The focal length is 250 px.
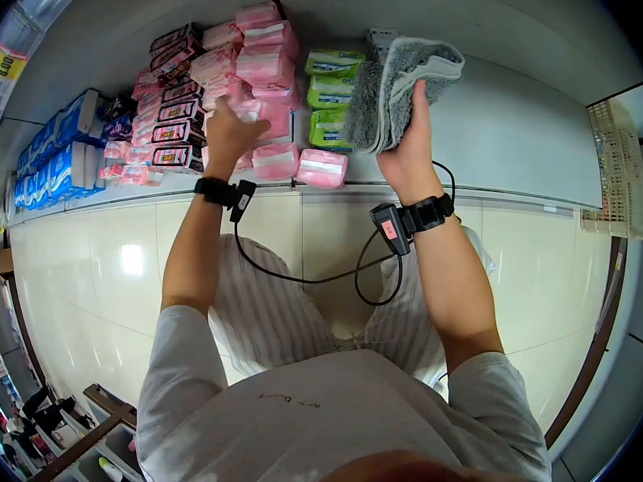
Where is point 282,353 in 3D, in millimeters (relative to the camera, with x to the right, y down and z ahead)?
(-68, 204, 411)

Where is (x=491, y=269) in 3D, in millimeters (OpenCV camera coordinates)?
(305, 50, 363)

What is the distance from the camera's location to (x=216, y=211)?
0.350m

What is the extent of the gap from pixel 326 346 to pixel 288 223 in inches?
16.67

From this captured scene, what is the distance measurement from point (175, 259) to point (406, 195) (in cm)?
33.4

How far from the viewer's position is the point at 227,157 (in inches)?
13.35

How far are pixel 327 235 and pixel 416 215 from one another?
469mm

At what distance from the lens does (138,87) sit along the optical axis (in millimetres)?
495

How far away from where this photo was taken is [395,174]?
0.975 feet

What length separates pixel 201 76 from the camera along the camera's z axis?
41.5 centimetres

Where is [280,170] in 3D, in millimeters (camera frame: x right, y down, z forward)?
(-79, -138, 467)

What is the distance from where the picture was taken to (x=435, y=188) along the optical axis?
0.276 metres

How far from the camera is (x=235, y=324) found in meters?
0.379

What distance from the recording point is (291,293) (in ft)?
1.445

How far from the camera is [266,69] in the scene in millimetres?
357
